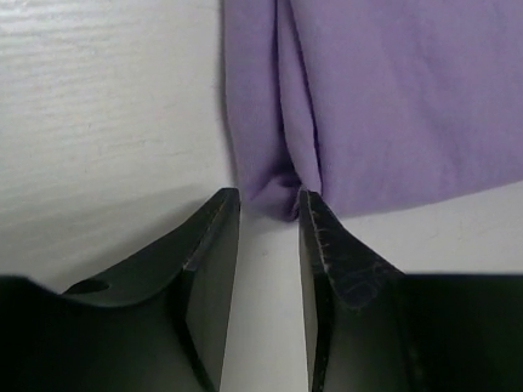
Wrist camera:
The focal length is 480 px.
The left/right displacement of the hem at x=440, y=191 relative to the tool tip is 3 inches right.
